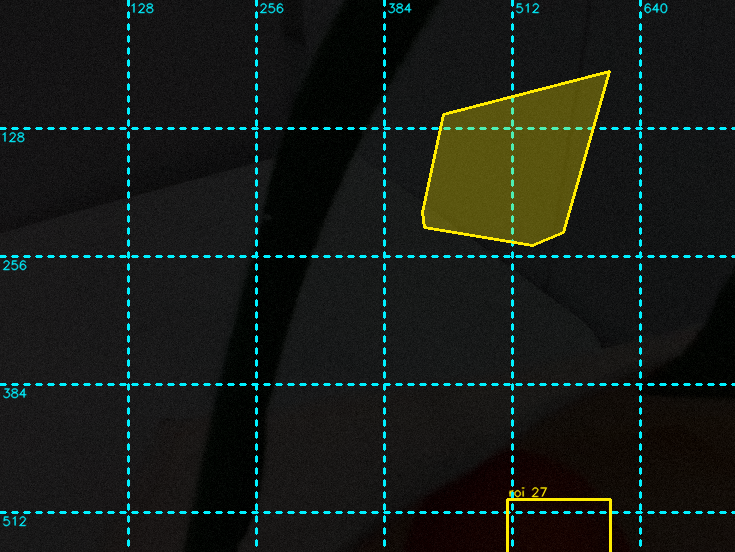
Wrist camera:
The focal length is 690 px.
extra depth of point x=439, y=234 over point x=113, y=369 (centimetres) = 12.5
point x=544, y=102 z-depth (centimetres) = 46.2
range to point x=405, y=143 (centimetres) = 63.9
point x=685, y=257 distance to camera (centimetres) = 40.5
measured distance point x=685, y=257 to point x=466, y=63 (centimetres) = 21.9
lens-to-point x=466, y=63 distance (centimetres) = 52.3
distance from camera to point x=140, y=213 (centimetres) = 64.6
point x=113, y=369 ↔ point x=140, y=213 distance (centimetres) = 21.6
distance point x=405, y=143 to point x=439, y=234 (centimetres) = 9.9
